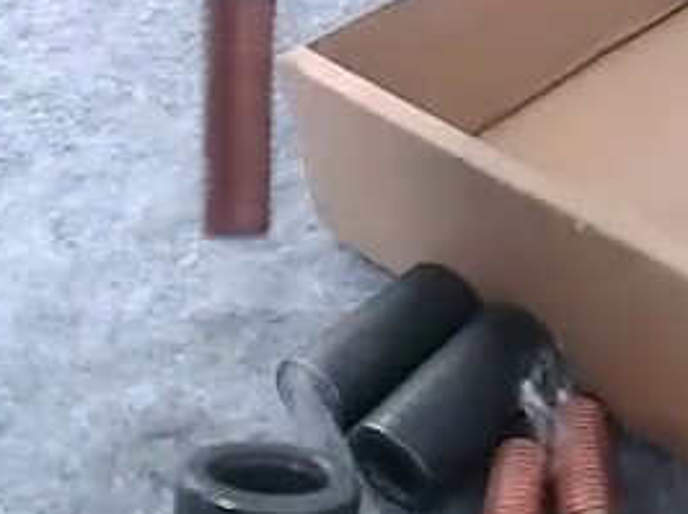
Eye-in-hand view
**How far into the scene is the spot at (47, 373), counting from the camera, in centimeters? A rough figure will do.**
22

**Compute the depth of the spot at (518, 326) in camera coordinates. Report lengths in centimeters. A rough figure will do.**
19

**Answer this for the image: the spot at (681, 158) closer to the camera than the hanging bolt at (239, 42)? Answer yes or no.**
no

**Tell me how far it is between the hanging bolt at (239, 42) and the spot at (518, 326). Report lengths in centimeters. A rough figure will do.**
8

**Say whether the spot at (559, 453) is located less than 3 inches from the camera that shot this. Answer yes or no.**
no

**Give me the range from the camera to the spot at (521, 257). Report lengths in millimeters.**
185

